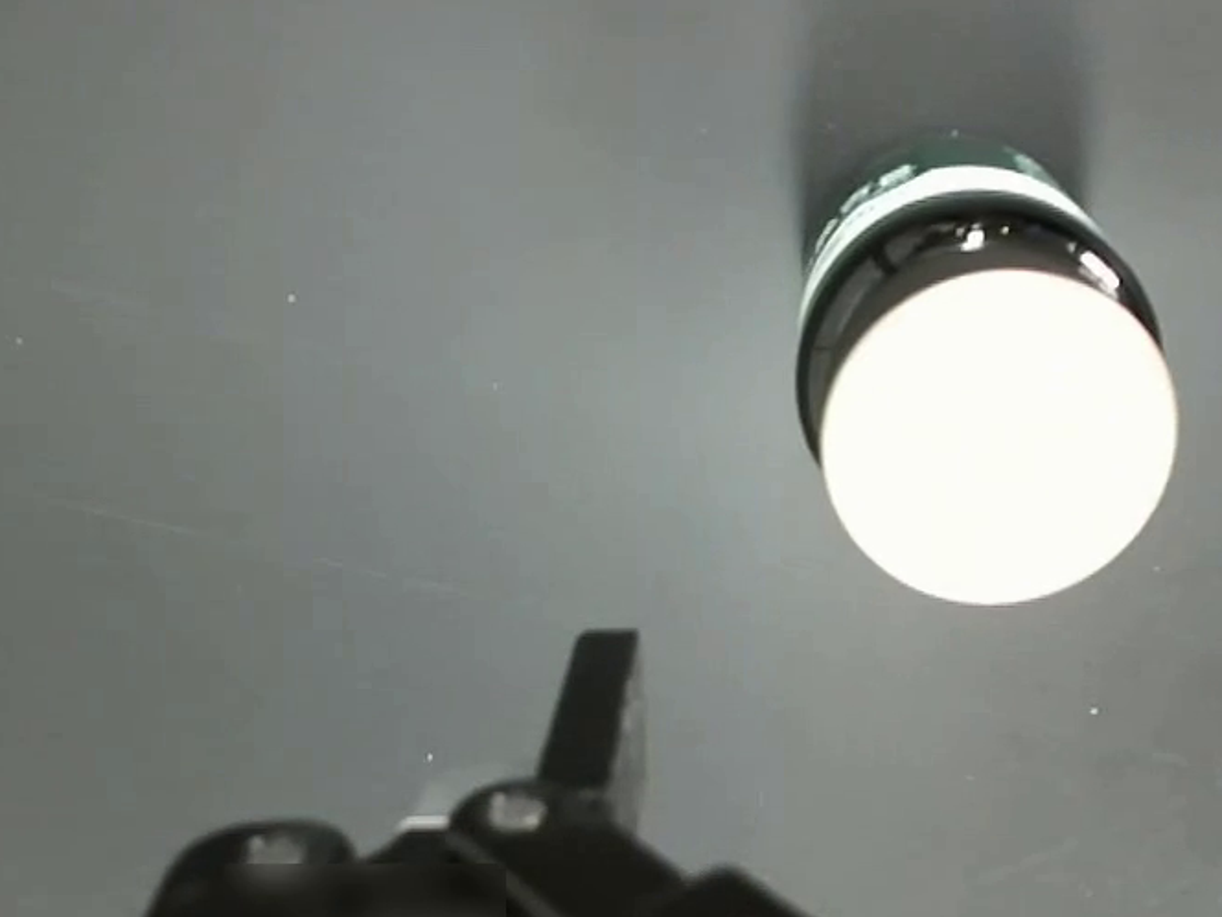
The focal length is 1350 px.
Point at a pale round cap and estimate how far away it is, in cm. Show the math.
Position in the image: (1003, 404)
Edges: (941, 284), (1060, 590)
Apparent span = sqrt((1060 - 941)^2 + (590 - 284)^2) = 328 px
Actual span: about 4.8 cm
Depth = focal length * actual span / apparent span = 1350 * 4.8 / 328 = 19.8 cm
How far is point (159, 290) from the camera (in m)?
0.323
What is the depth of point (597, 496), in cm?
34.0
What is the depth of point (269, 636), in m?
0.362
